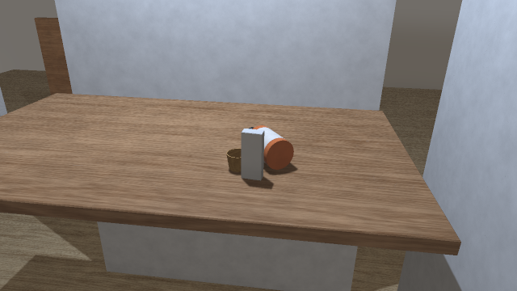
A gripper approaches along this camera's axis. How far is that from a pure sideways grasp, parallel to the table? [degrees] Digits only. 24
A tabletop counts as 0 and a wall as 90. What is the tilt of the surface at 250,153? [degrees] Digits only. 90
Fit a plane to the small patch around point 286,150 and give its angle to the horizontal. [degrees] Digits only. 90
